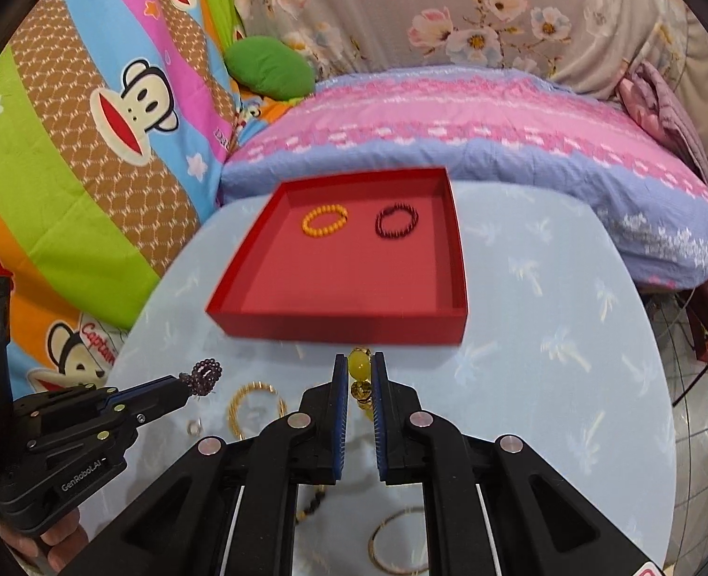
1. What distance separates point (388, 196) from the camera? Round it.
around 16 inches
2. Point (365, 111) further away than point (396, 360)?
yes
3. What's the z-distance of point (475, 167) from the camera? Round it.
around 16 inches
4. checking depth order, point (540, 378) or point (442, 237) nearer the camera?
point (540, 378)
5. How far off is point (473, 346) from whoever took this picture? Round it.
around 9 inches
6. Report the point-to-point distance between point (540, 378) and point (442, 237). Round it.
around 8 inches
